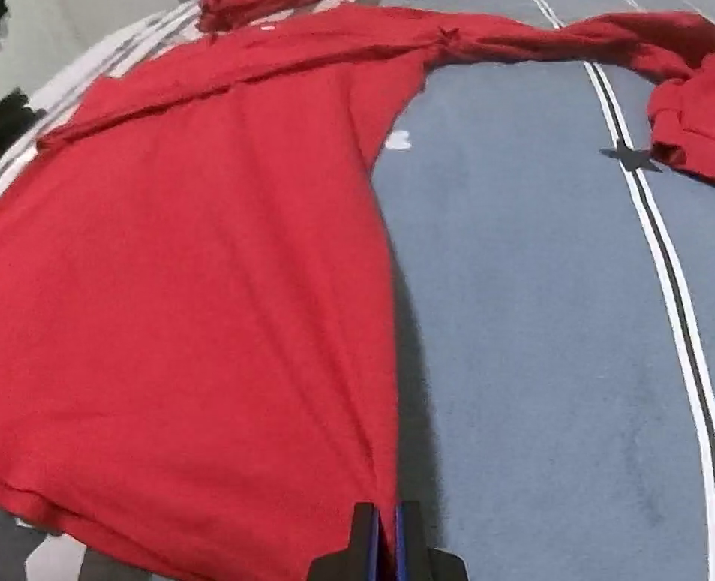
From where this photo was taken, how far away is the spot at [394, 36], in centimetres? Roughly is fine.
The camera is 41 centimetres from the spot at [394, 36].
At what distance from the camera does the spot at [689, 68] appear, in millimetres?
It's 312 millimetres away.
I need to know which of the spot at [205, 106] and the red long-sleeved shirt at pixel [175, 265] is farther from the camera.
The spot at [205, 106] sits farther back.
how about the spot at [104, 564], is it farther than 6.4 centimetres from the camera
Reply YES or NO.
YES.
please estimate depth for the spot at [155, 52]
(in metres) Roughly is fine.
0.70 metres.
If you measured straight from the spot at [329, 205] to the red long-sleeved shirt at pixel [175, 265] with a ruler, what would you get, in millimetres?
Roughly 92 millimetres.
